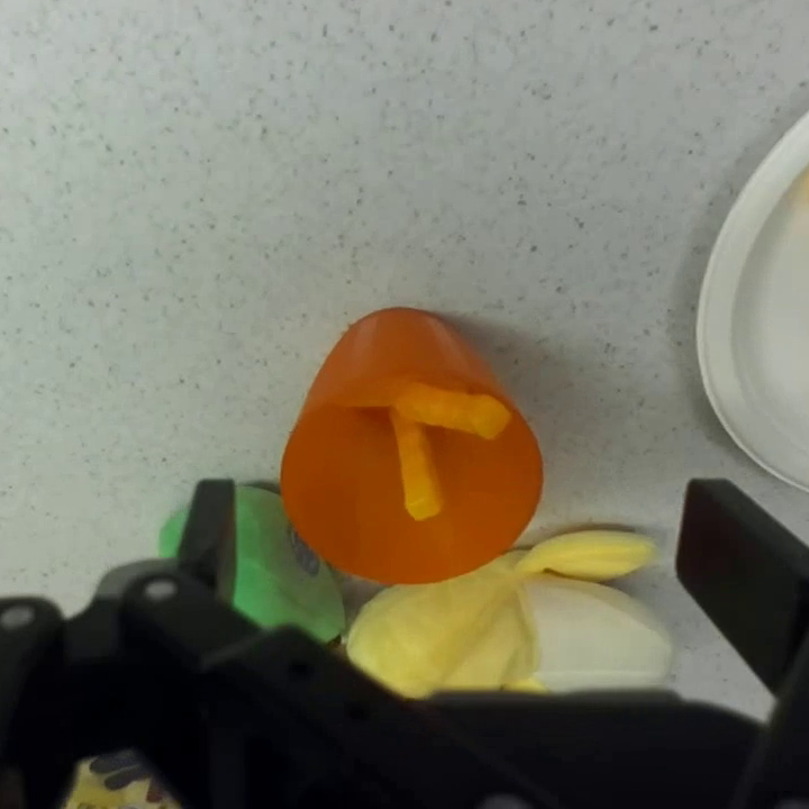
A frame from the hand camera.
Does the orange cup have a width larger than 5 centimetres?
Yep.
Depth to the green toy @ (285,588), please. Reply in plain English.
It's 31.2 centimetres away.
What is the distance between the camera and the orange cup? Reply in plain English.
25.8 centimetres or so.
